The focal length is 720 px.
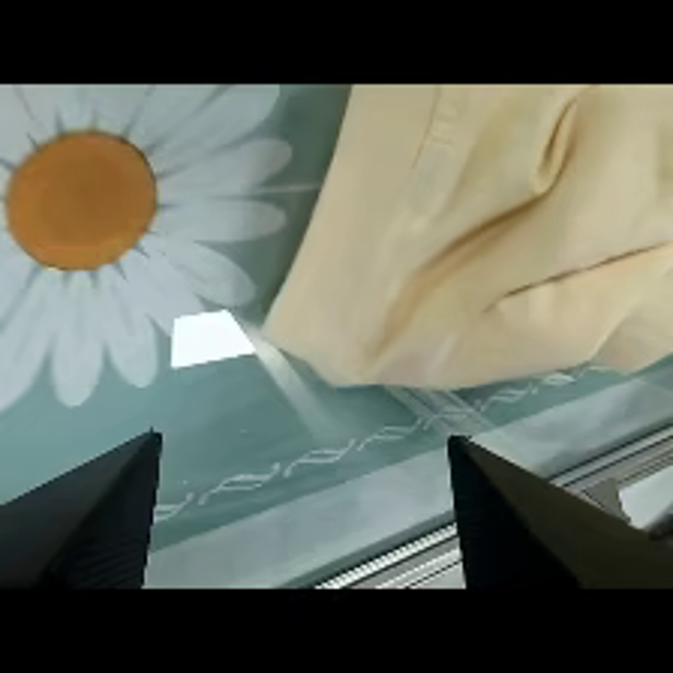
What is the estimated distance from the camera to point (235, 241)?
23.0 cm

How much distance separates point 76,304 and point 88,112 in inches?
2.14

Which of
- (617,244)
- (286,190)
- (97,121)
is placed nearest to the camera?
(97,121)

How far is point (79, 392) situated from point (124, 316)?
2.8 cm

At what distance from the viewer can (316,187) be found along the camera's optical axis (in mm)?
238

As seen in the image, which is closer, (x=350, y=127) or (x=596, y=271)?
(x=350, y=127)

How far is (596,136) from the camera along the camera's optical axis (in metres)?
0.297

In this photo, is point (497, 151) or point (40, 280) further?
point (497, 151)

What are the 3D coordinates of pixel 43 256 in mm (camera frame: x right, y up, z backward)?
(-74, 25, -198)

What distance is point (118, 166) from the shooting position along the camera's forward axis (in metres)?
0.198

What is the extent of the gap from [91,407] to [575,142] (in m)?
0.215

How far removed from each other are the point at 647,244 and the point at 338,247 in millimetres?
182

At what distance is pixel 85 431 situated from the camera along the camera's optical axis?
0.766 ft

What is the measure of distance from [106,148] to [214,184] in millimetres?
34

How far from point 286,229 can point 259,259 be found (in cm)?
1.3

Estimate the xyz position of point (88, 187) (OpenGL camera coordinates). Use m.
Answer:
(-0.061, 0.044, -0.196)

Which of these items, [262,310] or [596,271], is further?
[596,271]

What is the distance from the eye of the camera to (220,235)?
226mm

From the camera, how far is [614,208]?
31.7 centimetres

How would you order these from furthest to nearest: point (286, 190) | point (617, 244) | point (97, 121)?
point (617, 244), point (286, 190), point (97, 121)

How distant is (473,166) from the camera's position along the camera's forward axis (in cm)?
26.6

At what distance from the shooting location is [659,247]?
35.7 cm

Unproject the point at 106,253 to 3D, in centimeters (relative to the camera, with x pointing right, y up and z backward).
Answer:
(-6.0, 2.7, -20.8)
